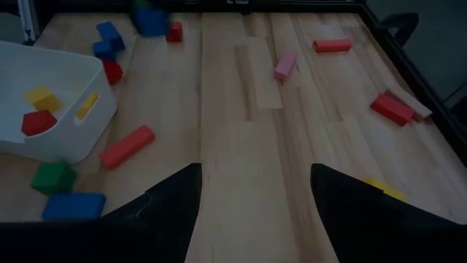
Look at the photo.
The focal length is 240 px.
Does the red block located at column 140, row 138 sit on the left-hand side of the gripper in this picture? Yes.
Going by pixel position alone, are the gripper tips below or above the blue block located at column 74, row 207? Above.
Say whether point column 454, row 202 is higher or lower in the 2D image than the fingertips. Lower.
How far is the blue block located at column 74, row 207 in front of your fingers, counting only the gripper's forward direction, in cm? 13.1 centimetres.
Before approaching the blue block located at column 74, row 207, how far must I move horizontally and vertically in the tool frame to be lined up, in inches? Left by 7.9 inches, down by 4.8 inches.
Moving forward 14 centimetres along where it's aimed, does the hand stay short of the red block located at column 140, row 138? Yes.
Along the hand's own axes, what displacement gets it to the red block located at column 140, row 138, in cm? Left by 14.6 centimetres, down by 7.0 centimetres, forward by 21.6 centimetres.
